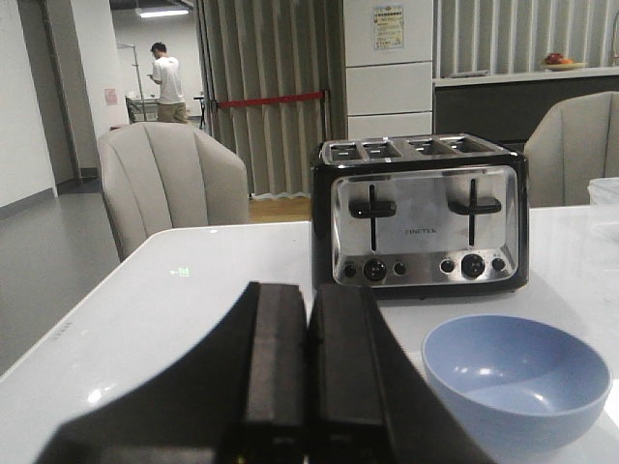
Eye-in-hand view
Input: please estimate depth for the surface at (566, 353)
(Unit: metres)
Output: Approx. 0.392 m.
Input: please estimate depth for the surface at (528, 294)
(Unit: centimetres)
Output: Approx. 59.0 cm.
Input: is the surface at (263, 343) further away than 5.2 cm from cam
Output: Yes.
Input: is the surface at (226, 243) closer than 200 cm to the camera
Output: Yes.
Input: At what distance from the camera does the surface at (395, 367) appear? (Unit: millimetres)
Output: Approx. 85 mm.
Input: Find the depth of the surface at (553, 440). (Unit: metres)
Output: Approx. 0.319 m.
